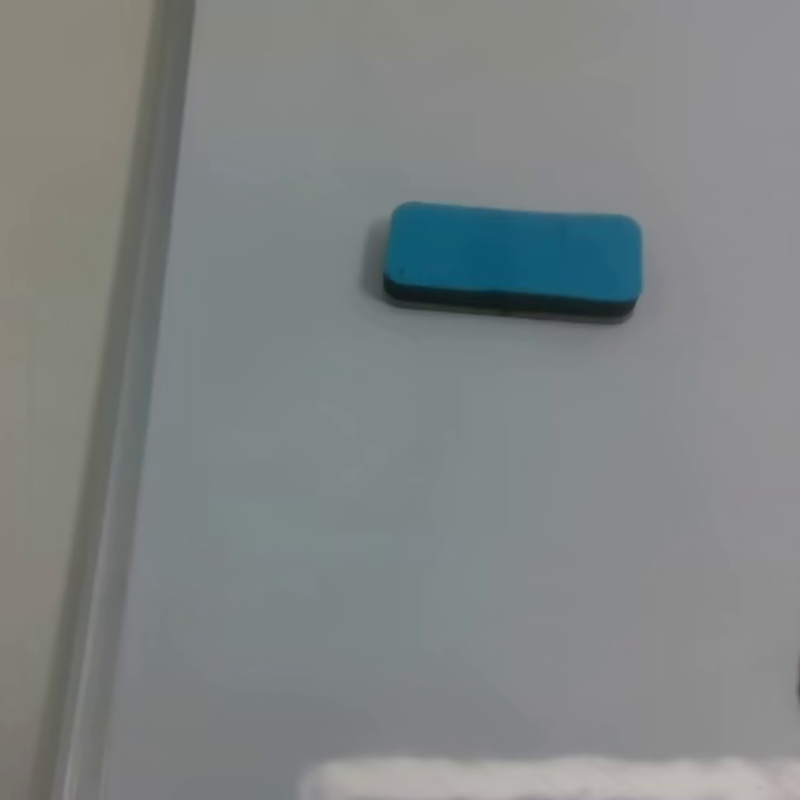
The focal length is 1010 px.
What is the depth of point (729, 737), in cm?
31.8
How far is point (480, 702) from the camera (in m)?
0.327
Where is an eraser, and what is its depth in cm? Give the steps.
Location: (514, 260)
Edges: (386, 252), (642, 268)
Size in the image = sqrt((642 - 386)**2 + (268 - 252)**2) = 256 px
Physical size ~ 10.1 cm
Depth = focal length * physical size / size in the image = 1010 * 10.1 / 256 = 39.8 cm
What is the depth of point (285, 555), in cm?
36.3
